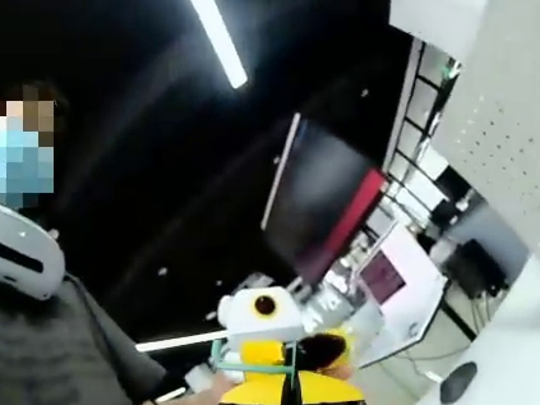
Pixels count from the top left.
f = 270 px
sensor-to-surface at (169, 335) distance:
4.25 meters
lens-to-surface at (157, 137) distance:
2.09 meters
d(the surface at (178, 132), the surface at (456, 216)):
2.82 meters
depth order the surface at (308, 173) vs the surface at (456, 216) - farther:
The surface at (456, 216)
